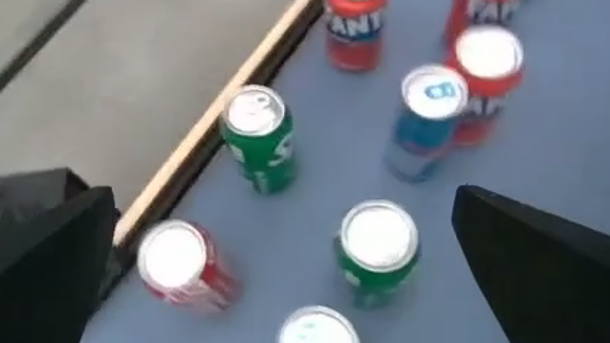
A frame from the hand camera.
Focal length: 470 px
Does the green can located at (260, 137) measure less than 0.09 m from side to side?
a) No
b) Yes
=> b)
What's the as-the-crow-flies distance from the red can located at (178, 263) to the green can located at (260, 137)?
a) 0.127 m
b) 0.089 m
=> a)
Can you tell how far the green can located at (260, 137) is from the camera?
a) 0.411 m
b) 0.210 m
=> a)
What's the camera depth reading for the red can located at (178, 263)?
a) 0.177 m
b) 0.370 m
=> b)
